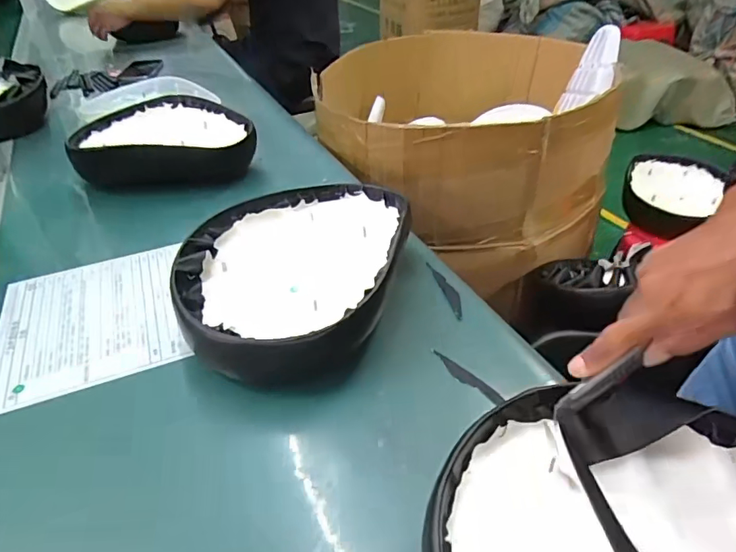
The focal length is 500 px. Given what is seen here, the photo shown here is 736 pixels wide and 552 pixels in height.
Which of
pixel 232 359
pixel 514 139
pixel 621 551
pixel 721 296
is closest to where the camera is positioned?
pixel 621 551

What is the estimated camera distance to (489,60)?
1.394 meters

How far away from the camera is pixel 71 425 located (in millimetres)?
435

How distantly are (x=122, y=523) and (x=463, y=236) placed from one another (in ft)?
2.309

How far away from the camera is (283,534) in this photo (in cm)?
36.5

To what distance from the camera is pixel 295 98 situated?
1.681 meters

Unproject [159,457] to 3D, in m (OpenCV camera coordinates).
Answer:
(-0.169, 0.147, 0.405)

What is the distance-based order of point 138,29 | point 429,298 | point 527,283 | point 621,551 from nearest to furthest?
1. point 621,551
2. point 429,298
3. point 527,283
4. point 138,29

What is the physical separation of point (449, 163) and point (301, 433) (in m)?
0.552

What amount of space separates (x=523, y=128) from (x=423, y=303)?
406 mm

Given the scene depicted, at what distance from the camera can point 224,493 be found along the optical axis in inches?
15.16

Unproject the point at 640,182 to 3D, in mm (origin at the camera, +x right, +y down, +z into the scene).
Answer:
(621, -214, 1138)

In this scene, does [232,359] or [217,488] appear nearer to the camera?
[217,488]

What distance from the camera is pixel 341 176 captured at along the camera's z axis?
0.801 metres

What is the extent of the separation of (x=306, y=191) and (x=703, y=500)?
1.591 feet

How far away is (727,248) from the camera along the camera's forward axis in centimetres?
30.3

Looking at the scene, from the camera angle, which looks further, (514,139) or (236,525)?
(514,139)

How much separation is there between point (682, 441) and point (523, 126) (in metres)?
0.561

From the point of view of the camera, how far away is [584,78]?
112.7 centimetres

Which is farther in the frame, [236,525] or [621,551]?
[236,525]

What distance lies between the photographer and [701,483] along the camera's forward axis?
327 millimetres

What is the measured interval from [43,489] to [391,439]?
274mm

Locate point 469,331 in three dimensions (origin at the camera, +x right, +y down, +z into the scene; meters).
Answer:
(0.105, 0.057, 0.513)
